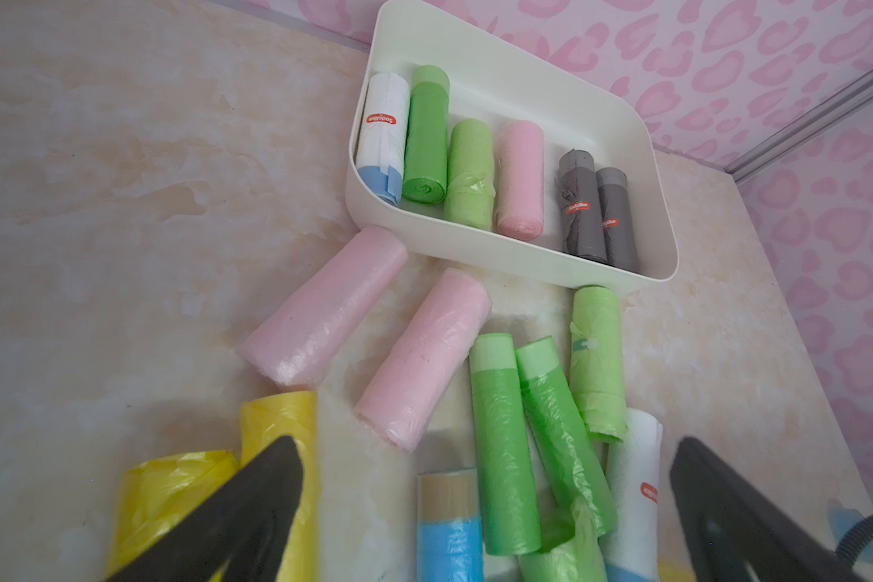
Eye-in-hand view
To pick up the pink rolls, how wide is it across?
approximately 4.9 centimetres
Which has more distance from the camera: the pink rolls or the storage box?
the storage box
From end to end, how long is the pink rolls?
approximately 13.0 centimetres
